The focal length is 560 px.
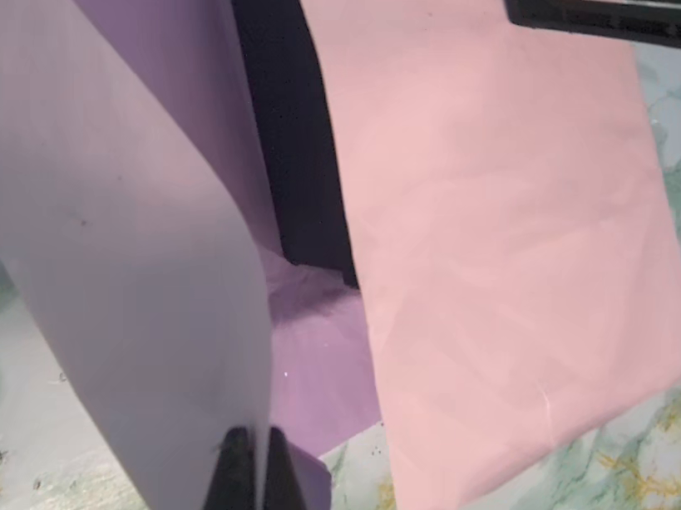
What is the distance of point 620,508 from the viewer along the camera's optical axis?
34.7 cm

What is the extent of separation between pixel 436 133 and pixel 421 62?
2.0 cm

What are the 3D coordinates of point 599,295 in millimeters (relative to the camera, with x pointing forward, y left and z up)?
(212, -84, -10)

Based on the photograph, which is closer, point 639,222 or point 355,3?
point 355,3

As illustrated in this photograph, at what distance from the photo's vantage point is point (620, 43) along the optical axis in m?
0.219

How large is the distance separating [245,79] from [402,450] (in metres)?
0.140

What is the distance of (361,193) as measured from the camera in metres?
0.156

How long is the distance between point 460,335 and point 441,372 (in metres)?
0.012

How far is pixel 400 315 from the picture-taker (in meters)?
0.164

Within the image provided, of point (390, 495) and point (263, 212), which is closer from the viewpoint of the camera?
point (263, 212)

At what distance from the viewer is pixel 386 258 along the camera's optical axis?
0.161 m

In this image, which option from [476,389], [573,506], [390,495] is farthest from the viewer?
[573,506]

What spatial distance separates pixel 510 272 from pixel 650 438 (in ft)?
0.722

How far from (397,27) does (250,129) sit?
0.083m

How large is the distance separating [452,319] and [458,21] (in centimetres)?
8.6

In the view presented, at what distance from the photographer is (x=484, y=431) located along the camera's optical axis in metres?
0.181

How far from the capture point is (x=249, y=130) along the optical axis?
22.5cm

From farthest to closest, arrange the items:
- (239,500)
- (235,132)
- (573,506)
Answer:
(573,506), (235,132), (239,500)

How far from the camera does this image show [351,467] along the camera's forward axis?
10.16 inches

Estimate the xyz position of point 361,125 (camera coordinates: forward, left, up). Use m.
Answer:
(0.156, -0.005, 0.035)

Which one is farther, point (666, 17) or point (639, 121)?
point (639, 121)

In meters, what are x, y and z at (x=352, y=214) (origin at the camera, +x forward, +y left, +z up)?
(0.154, -0.002, 0.011)

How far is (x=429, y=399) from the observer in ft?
0.555
